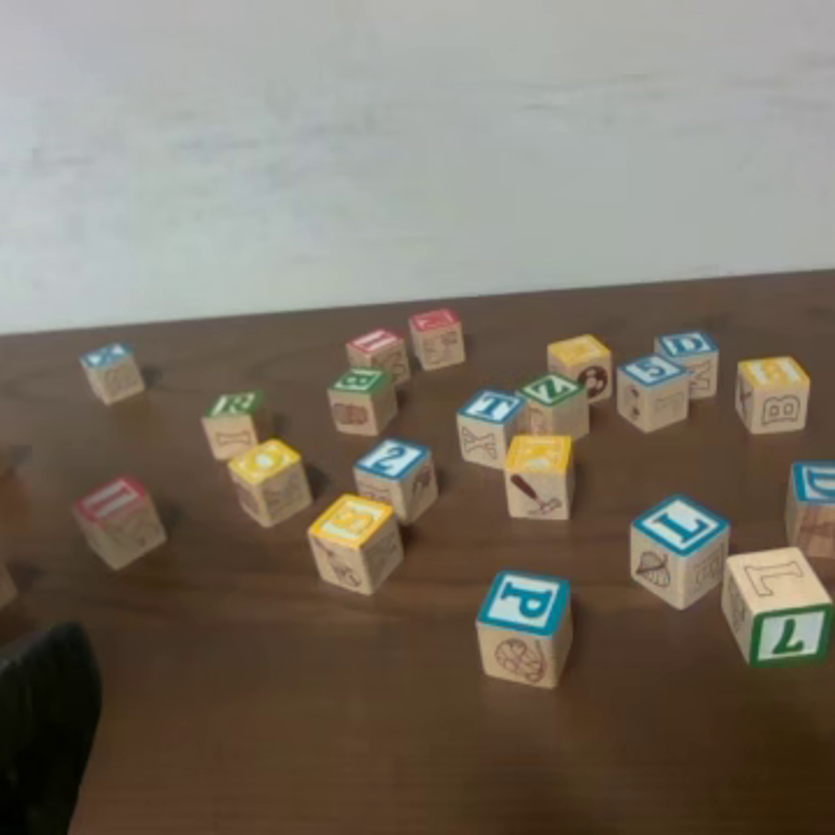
Query: If I rotate the picture 90 degrees clockwise, is the gripper below or above the yellow block @ [270, 455]?
A: below
B: above
Result: A
Query: After spinning the image half a turn, is the yellow block @ [270, 455] on the left-hand side?
A: no
B: yes
Result: A
